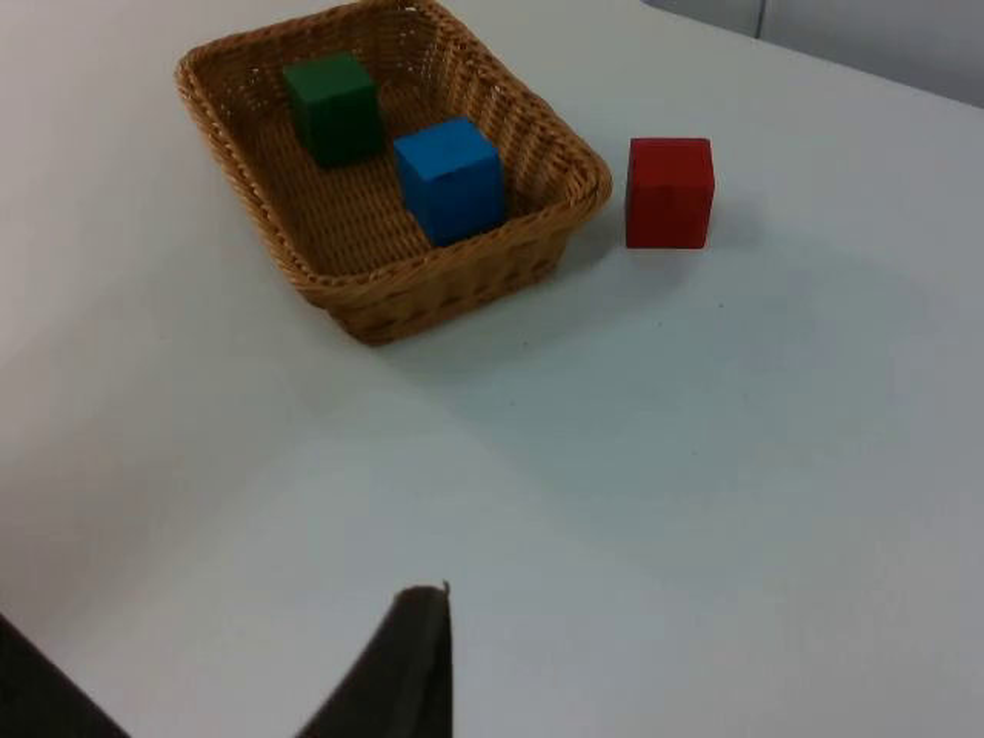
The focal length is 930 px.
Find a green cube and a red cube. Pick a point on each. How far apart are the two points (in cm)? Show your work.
Green cube: at (332, 93), depth ≈ 60.9 cm
Red cube: at (671, 169), depth ≈ 56.2 cm
Gap in the image plane ≈ 21.8 cm
Depth gap = 60.9 - 56.2 = 4.7 cm
Straight-line distance = √(gap in the image plane² + depth gap²) = √(21.8² + 4.7²) = 22.3 cm
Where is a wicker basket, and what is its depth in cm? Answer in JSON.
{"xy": [335, 226], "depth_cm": 60.2}
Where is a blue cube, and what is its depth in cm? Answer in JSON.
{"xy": [449, 168], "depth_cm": 54.8}
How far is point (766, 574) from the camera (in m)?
0.436
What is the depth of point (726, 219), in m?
0.607
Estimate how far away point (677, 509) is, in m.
0.461
